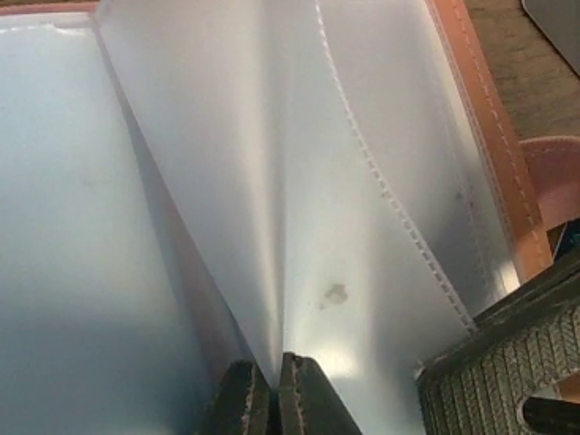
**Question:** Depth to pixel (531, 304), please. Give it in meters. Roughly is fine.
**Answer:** approx. 0.10 meters

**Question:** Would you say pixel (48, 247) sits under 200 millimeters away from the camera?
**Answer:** yes

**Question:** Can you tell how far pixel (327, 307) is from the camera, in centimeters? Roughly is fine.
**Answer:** approx. 11 centimeters

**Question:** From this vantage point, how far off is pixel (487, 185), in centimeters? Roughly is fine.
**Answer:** approx. 13 centimeters

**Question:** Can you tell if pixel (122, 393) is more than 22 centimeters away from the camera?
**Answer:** no

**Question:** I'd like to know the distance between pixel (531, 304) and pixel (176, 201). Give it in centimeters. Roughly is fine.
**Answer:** approx. 6 centimeters

